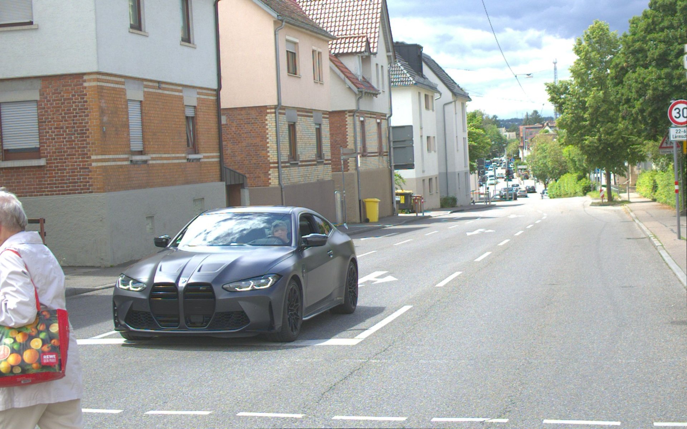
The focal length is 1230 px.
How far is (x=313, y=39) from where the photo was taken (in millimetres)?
45876

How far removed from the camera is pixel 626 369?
34.9 feet

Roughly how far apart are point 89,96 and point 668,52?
80.2 feet

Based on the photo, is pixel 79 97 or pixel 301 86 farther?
pixel 301 86

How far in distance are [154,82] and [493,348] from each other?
1935 cm

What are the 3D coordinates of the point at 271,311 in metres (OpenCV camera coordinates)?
(-0.70, 1.01, 12.25)

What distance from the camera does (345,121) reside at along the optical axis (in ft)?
181

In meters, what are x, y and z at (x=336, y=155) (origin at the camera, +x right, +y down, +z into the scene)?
(-0.19, -2.18, 49.33)

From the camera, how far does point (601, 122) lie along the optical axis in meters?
74.4

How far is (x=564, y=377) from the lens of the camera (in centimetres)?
1005

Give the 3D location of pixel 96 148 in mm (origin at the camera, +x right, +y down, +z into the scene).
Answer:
(-5461, -1357, 27355)

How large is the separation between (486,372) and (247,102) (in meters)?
32.5

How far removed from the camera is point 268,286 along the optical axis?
12360 millimetres

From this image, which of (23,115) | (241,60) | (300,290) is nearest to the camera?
(300,290)

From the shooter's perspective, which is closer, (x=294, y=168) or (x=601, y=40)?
(x=294, y=168)

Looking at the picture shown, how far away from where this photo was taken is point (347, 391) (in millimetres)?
9646

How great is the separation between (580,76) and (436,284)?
195ft

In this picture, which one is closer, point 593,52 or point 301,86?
point 301,86

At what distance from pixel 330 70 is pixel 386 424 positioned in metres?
41.0

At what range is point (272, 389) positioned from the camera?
32.0 feet

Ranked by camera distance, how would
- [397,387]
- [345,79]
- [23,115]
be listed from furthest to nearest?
[345,79]
[23,115]
[397,387]

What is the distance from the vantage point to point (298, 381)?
1015cm

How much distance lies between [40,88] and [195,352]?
1684 cm
